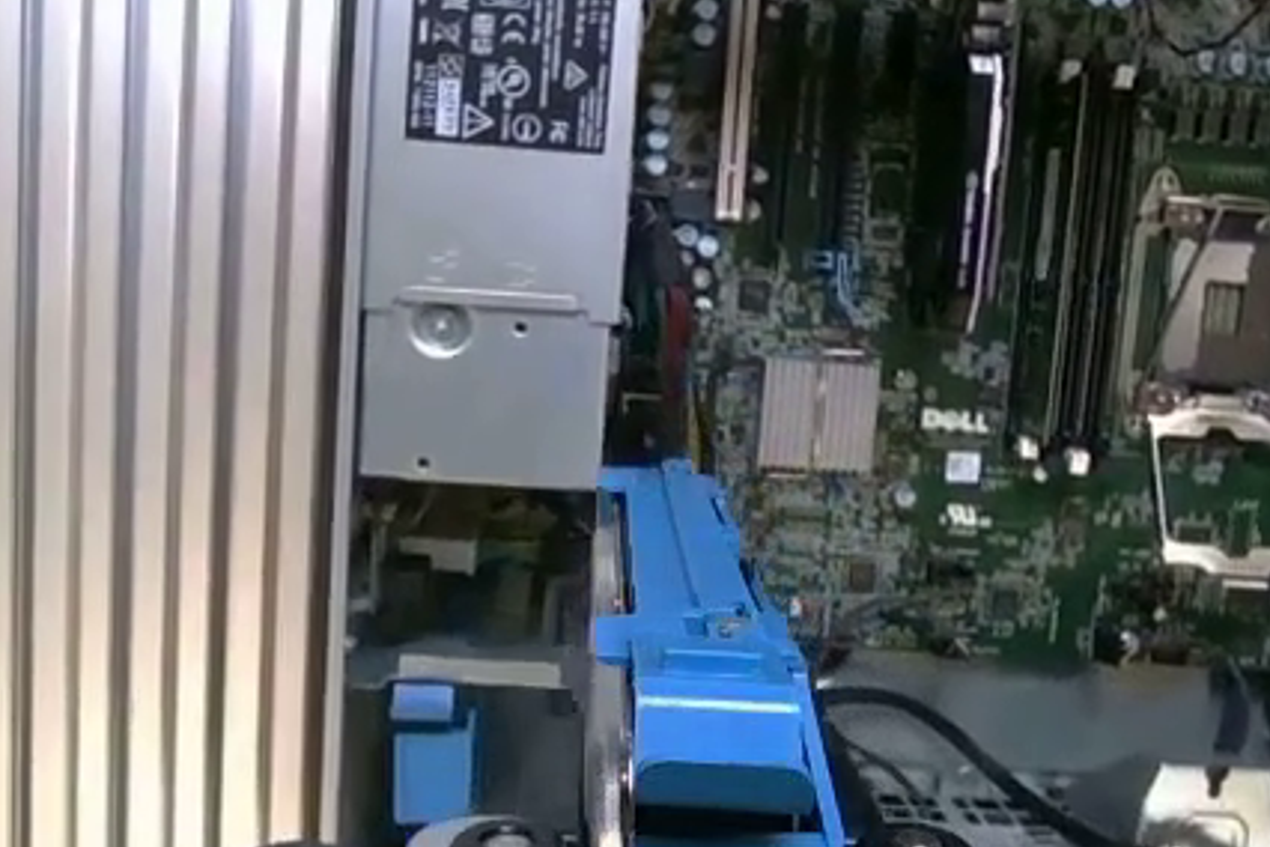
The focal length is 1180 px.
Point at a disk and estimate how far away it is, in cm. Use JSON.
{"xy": [702, 705], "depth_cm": 12.5}
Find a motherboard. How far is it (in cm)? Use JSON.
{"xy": [1015, 347], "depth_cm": 45.2}
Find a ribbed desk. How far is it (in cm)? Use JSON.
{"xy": [4, 284], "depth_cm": 45.6}
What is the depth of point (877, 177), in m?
0.444
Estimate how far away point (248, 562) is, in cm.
47.3
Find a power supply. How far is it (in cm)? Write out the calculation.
Pixel: (493, 135)
Edge pixels: (353, 74), (632, 90)
Size in the image = √((632 − 353)² + (90 − 74)²) = 279 px
Actual size ≈ 6.9 cm
Distance from the camera = focal length × actual size / size in the image = 1180 × 6.9 / 279 = 29.2 cm
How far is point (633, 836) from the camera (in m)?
0.121
